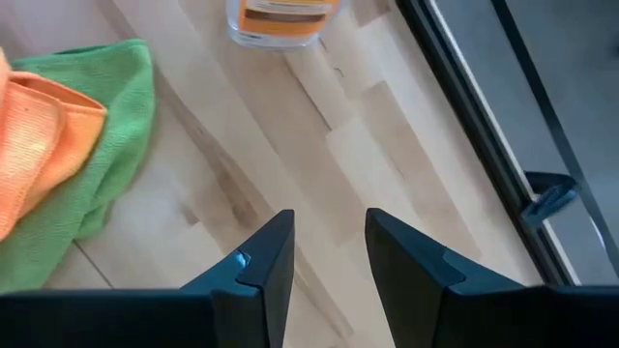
Operator: In the photo, does the cloth at x=52, y=117 need to be moved right or left to come in line with the stationary gripper?
(A) left
(B) right
Robot: B
Operator: Would the green microfiber towel at x=106, y=72 come within reach after the fingertips travel 32 cm straight toward it?
(A) No
(B) Yes
Robot: B
Operator: Would the gripper fingertips overshoot the cloth at x=52, y=117 given a forward move of 20 cm?
(A) No
(B) Yes
Robot: B
